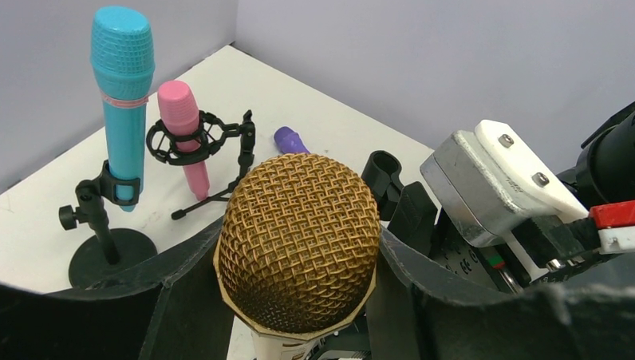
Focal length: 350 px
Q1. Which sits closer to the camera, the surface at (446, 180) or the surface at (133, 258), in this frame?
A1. the surface at (446, 180)

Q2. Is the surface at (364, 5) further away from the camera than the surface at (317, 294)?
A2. yes

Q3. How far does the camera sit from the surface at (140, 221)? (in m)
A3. 0.554 metres

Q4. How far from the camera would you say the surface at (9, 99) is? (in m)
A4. 0.476 metres

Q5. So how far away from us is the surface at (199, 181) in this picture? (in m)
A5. 0.528 metres

